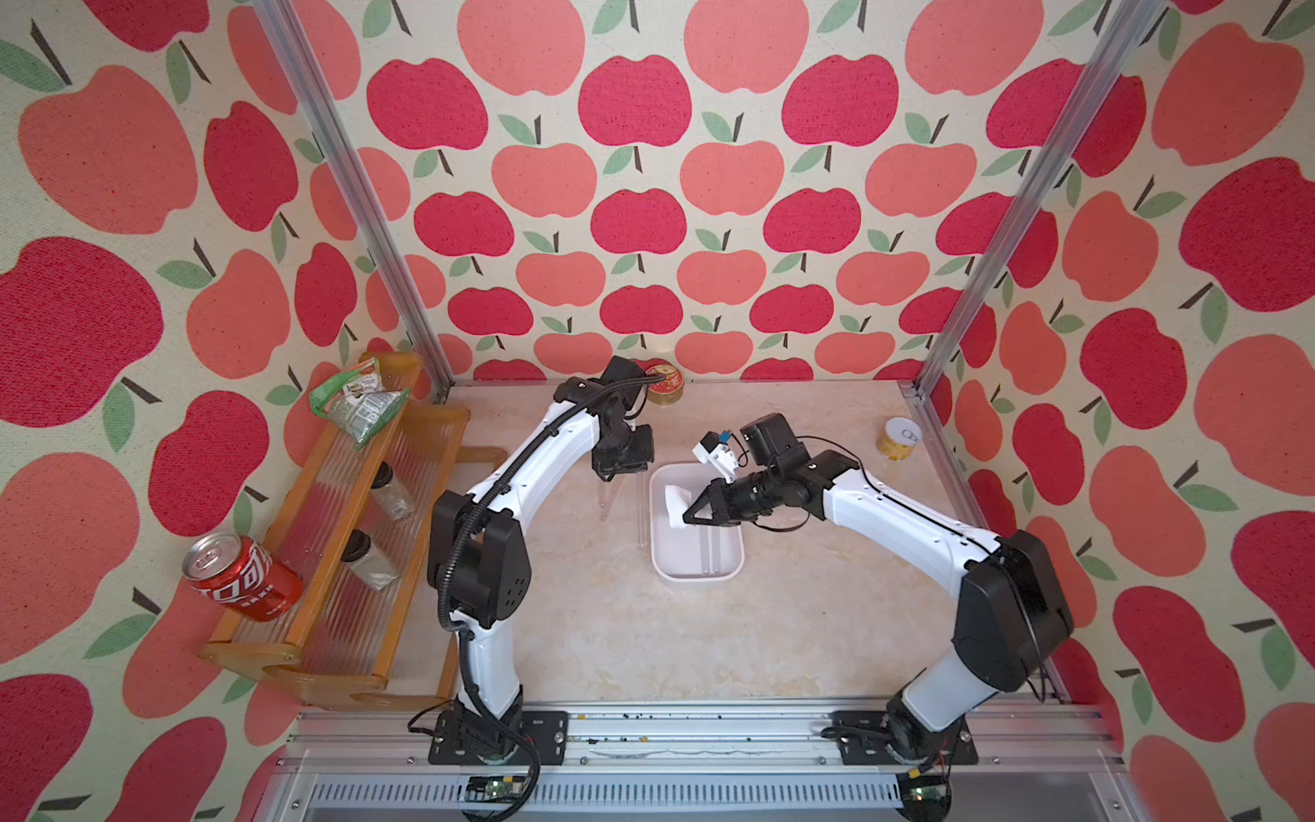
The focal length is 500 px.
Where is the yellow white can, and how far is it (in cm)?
(900, 437), 105.7 cm
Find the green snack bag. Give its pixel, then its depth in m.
(356, 400), 0.743 m
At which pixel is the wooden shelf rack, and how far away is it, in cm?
(338, 532), 65.6 cm
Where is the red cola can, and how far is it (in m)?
(238, 571), 0.516 m
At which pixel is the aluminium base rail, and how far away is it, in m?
(667, 765), 0.743 m
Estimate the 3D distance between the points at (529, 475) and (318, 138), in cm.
70.9
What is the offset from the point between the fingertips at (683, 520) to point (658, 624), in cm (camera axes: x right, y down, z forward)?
-4.1, 19.2, 6.3
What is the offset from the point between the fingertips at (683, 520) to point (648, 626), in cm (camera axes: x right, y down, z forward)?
-5.7, 19.4, 6.0
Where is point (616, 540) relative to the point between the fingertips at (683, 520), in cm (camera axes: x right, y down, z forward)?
-12.1, 6.8, 16.0
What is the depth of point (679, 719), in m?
0.783
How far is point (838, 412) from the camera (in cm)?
117.3
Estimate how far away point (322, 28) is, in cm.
72.8
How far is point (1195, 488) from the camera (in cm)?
63.2
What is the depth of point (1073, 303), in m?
0.824
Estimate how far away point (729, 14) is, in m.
0.742
